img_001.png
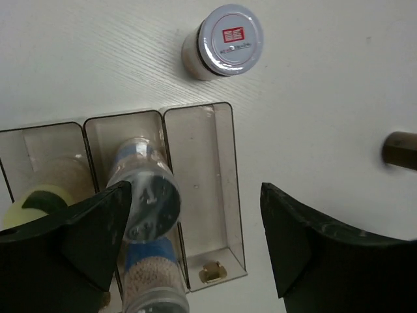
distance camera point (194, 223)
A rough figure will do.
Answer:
~37 centimeters
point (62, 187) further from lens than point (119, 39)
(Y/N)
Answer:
N
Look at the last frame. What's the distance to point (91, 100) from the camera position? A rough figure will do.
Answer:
~30 centimeters
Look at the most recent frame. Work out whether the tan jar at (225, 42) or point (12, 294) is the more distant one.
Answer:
The tan jar at (225, 42)
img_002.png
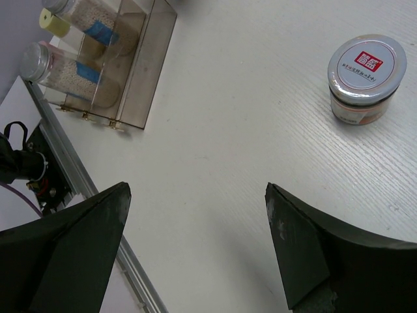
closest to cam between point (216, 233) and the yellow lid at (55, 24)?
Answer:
Point (216, 233)
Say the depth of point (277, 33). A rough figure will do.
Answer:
~37 centimeters
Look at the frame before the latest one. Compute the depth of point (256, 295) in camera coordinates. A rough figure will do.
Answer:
~44 centimeters
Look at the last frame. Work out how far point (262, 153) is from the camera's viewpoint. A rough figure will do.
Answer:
~36 centimeters
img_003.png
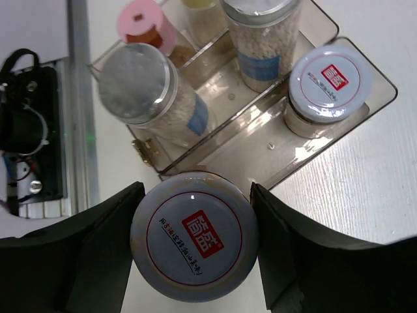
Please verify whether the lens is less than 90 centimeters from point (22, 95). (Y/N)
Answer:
Y
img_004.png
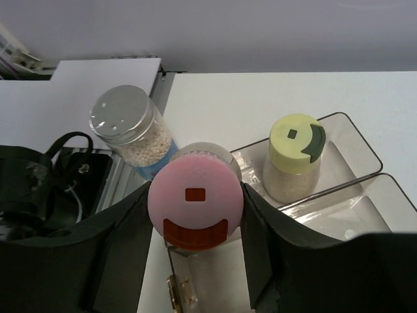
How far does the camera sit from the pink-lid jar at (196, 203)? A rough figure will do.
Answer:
~12 centimeters
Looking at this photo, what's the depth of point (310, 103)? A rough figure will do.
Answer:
~36 centimeters
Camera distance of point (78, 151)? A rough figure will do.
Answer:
~40 centimeters
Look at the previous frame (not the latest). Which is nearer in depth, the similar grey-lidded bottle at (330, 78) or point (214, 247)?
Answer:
Point (214, 247)
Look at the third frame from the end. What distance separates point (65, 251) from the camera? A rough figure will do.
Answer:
~8 centimeters
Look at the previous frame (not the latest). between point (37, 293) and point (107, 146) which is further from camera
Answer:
Point (107, 146)
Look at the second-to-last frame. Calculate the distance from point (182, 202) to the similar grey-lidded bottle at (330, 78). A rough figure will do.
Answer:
~16 centimeters
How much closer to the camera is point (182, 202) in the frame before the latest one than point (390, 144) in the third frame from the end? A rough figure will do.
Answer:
17 centimeters
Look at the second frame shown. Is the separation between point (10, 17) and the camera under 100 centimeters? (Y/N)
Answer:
Y
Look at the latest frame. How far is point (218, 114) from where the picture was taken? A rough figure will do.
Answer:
~38 centimeters
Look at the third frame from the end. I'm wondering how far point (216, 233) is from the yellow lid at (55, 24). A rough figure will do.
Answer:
~46 centimeters
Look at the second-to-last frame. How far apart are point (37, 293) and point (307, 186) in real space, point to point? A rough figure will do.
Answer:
~28 centimeters
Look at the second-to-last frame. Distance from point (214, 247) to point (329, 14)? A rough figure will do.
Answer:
~32 centimeters
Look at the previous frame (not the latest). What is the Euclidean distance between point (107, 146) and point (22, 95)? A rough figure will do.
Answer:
~16 centimeters
